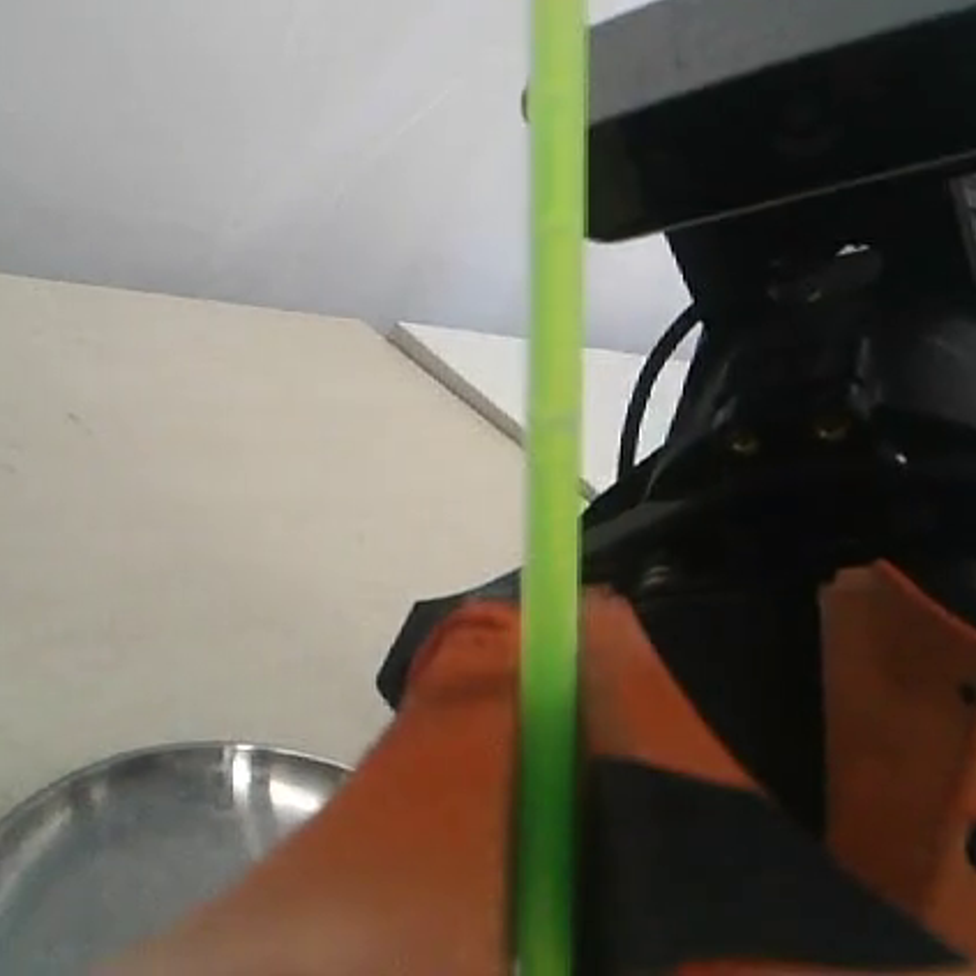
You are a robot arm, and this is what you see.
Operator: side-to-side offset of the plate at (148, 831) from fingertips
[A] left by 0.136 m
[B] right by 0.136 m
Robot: [A]
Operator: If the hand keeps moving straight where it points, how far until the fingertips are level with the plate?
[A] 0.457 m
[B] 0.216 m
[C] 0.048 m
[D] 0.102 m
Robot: [B]
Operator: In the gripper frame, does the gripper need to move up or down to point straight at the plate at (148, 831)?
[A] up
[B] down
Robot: [B]
